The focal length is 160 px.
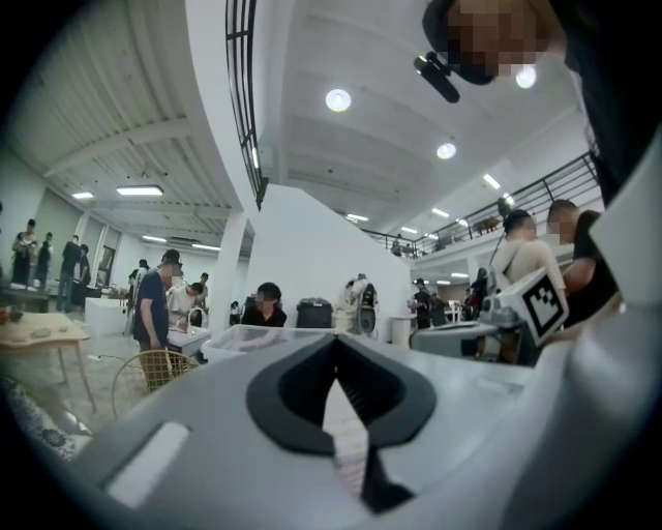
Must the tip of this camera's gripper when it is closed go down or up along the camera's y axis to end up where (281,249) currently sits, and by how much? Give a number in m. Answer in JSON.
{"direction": "up", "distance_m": 0.212}

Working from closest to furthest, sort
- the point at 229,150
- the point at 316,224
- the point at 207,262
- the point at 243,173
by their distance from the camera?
the point at 229,150
the point at 243,173
the point at 316,224
the point at 207,262

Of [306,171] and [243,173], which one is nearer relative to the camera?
[243,173]

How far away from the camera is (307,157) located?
5.29 meters

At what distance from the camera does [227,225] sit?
2187 mm

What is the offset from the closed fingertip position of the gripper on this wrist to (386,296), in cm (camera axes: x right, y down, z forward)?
(136.3, 94.4, 366.0)

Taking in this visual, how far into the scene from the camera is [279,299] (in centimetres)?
145.6

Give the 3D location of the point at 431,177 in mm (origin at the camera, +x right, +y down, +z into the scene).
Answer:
(4124, -3312, 5402)

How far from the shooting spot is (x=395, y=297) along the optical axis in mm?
3852

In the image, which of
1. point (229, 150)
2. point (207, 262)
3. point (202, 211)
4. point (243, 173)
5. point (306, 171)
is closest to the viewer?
point (229, 150)

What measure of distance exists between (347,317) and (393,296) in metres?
1.58

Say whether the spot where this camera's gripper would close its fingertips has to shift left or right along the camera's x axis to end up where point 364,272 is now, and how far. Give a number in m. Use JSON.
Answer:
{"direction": "right", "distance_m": 0.785}

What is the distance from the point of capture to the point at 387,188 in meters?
6.51

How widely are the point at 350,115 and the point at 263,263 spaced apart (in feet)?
15.89

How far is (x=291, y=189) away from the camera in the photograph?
3714mm

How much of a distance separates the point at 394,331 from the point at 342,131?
5.97m

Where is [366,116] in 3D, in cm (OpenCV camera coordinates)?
(102.6, -421.3, 365.2)

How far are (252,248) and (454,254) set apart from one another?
6.05m

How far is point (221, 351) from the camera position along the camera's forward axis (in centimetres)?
37.8

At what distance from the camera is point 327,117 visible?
3811 mm

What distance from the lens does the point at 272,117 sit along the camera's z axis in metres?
3.00

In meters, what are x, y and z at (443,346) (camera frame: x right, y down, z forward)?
(0.127, 0.102, 0.142)

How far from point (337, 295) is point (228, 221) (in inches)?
101.67

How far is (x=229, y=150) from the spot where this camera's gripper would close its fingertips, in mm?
2103

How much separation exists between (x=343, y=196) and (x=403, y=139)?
11.910 ft

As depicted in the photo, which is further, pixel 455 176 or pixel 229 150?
pixel 455 176

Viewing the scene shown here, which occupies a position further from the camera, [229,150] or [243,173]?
[243,173]
